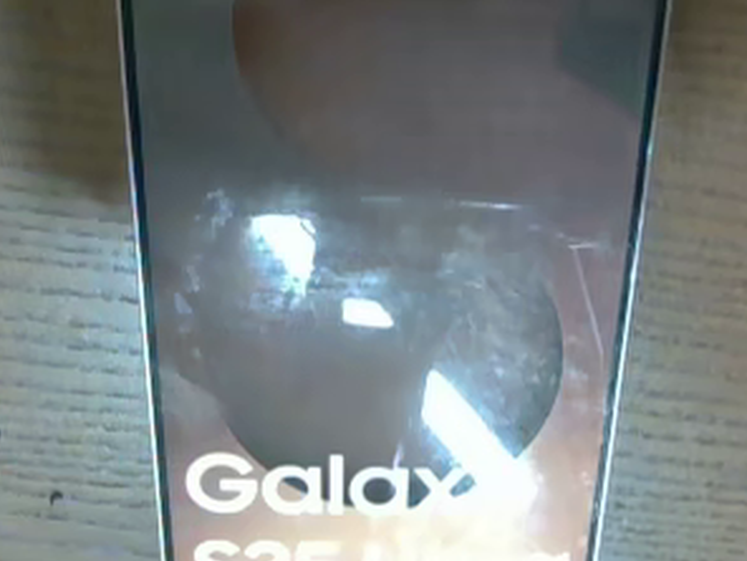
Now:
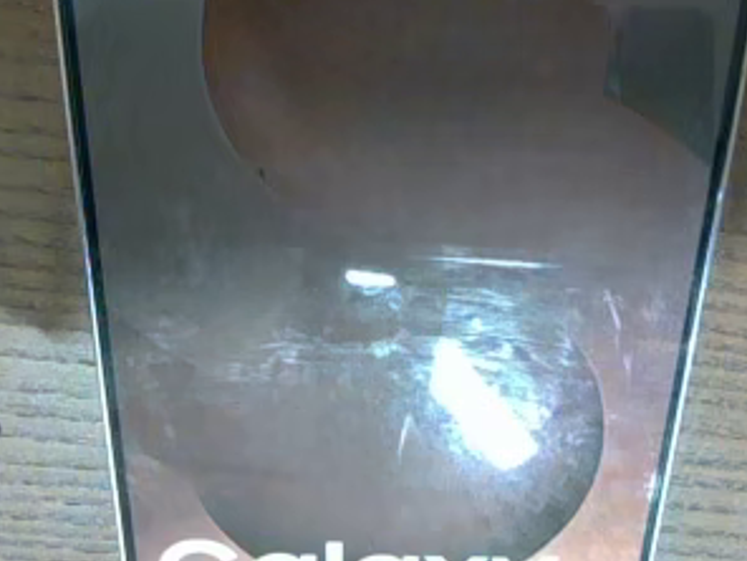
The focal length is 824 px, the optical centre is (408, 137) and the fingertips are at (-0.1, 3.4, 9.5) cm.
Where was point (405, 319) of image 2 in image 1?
[396, 254]
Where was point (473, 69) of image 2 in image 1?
[450, 46]
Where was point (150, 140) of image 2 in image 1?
[189, 103]
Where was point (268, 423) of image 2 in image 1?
[281, 346]
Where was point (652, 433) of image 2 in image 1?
[603, 354]
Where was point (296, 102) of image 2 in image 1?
[307, 72]
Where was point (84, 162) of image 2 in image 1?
[136, 121]
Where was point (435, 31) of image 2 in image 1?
[419, 15]
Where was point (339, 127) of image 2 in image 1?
[342, 93]
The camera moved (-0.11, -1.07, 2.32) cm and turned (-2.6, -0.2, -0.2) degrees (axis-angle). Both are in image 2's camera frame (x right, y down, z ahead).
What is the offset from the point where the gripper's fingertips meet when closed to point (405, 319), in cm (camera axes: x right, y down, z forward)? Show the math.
In image 1: (396, 254)
Lens distortion: small
Without the rotation = (396, 254) rotated by (2.6, 0.2, 0.2) degrees = (399, 216)
Parallax in y = 216 - 319 = -103 px
Pixels from centre = 216 - 137 = 79 px
Depth = (focal length · move down - pixels from centre · move ahead) / parallax = (824 · (-1.07) - 79 · 2.32) / (-103) = (-881.68 - 183.28) / (-103) = -1064.96 / (-103) = 10.3 cm
Right of the camera = (x - centre x) · depth / focal length = (405 - 408) · 10.3 / 824 = 0.0 cm
Down from the camera = (y - centre y) · depth / focal length = (319 - 137) · 10.3 / 824 = 2.3 cm
Offset = (right, down, depth) - fingertips = (0.0, 2.3, 10.3) - (-0.1, 3.4, 9.5) = (0.1, -1.1, 0.8) cm
Is that point where the fingertips would close? maybe
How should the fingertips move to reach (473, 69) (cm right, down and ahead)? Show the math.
In image 1: (450, 46)
Lens distortion: small
Without the rotation = (450, 46) rotated by (2.6, 0.2, 0.2) degrees = (454, 8)
Parallax in y = 8 - 69 = -61 px
Pixels from centre = 8 - 137 = -129 px
Depth = (focal length · move down - pixels from centre · move ahead) / parallax = (824 · (-1.07) - (-129) · 2.32) / (-61) = (-881.68 - (-299.28)) / (-61) = -582.4 / (-61) = 9.5 cm
Right of the camera = (x - centre x) · depth / focal length = (473 - 408) · 9.5 / 824 = 0.7 cm
Down from the camera = (y - centre y) · depth / focal length = (69 - 137) · 9.5 / 824 = -0.8 cm
Offset = (right, down, depth) - fingertips = (0.7, -0.8, 9.5) - (-0.1, 3.4, 9.5) = (0.8, -4.2, 0.0) cm
Is that point where the fingertips would close? no
